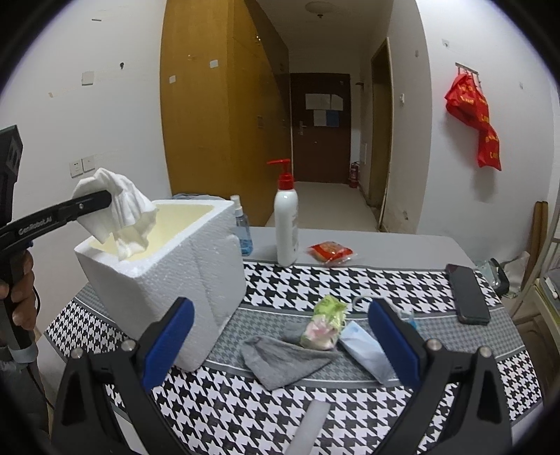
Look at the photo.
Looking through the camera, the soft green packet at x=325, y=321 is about 0.24 m away.
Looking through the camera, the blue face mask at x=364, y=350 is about 0.23 m away.
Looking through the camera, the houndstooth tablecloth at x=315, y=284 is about 0.37 m away.
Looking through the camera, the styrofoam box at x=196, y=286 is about 0.22 m away.
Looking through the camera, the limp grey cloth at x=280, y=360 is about 0.23 m away.
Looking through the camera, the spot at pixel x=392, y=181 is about 1.75 m away.
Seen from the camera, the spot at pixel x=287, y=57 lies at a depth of 2.70 m.
